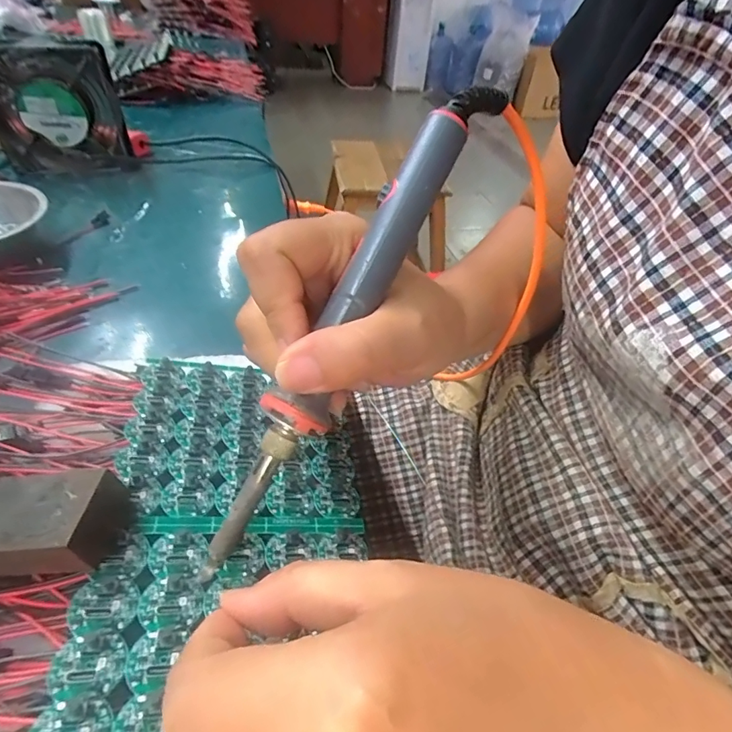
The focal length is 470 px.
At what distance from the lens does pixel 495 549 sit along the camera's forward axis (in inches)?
12.14

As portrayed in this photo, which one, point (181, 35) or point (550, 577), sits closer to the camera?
point (550, 577)

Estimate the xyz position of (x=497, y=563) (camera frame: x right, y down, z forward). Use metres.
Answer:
(0.085, 0.127, 0.301)

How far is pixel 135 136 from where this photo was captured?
547mm

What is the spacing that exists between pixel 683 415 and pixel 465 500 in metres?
0.17

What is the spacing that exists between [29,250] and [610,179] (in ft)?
1.43

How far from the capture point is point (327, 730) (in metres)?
0.09

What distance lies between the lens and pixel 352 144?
1.30m

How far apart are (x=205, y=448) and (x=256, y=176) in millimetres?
433

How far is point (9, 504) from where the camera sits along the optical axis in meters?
0.17

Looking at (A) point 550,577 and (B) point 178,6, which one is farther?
(B) point 178,6

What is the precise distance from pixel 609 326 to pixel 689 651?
165 mm

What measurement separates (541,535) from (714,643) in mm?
86

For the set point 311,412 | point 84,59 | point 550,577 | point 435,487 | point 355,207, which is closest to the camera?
point 311,412

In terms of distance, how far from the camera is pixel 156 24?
1.18m

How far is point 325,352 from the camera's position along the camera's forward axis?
16.0 centimetres

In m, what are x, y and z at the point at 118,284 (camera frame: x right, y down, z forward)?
(-0.198, -0.065, 0.374)

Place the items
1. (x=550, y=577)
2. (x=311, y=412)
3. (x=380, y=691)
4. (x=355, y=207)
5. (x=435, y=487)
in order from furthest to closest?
(x=355, y=207) → (x=435, y=487) → (x=550, y=577) → (x=311, y=412) → (x=380, y=691)

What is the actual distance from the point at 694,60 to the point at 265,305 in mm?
186

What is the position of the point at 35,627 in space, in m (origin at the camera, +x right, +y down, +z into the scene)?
(-0.121, 0.096, 0.171)

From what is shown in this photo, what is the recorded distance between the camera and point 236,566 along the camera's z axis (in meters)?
0.18

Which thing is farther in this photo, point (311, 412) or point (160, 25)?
point (160, 25)

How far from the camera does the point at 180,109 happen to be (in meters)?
0.73
